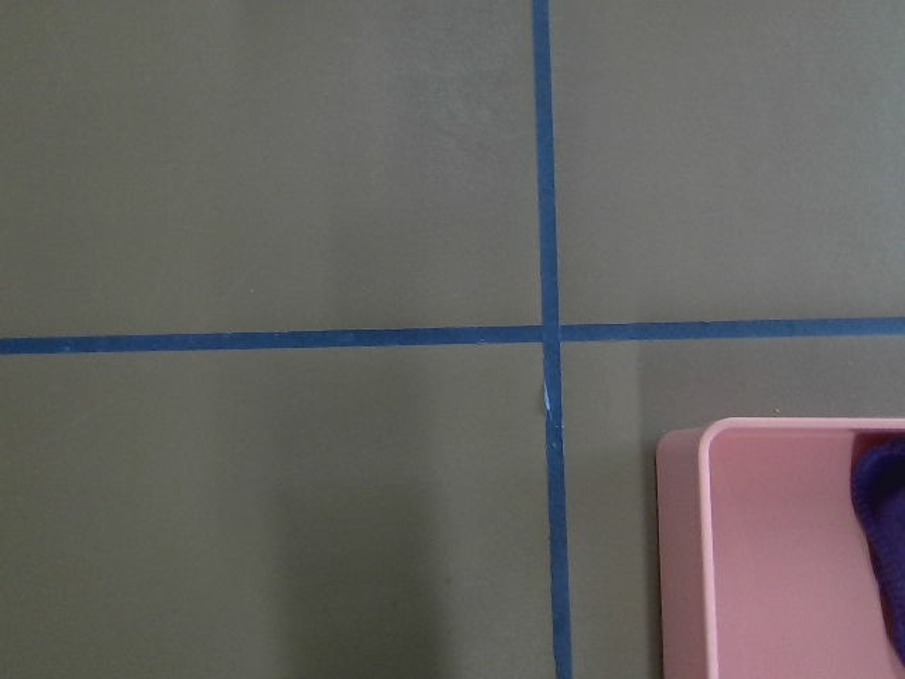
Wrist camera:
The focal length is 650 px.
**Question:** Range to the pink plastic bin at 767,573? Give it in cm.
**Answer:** 36.4

